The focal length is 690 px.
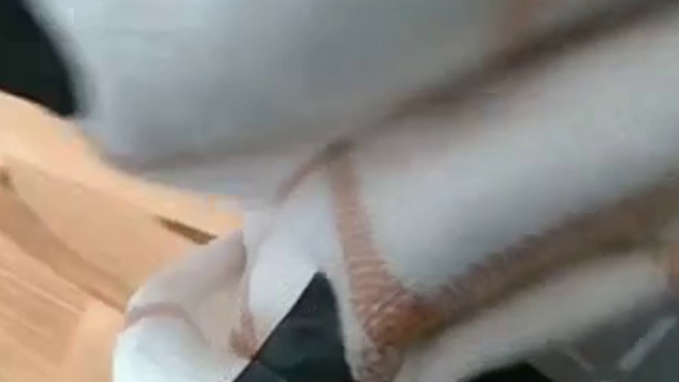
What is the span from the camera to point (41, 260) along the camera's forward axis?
0.303 m

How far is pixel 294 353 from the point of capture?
75 mm

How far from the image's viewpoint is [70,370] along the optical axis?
0.288 metres

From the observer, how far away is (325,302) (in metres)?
0.091

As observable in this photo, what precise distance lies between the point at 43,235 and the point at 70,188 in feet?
0.081

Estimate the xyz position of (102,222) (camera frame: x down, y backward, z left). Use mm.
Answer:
(14, -297, 105)

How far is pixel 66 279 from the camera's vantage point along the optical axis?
0.975ft

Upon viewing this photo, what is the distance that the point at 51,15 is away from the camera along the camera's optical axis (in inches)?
3.46

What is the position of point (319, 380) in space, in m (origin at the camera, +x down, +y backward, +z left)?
(0.019, -0.069, 0.002)

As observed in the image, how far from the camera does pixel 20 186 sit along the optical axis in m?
0.314

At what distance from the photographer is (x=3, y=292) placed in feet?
1.003

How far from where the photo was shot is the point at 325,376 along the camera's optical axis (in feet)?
0.228

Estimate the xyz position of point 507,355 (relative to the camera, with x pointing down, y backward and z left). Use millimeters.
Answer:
(19, -80, -19)
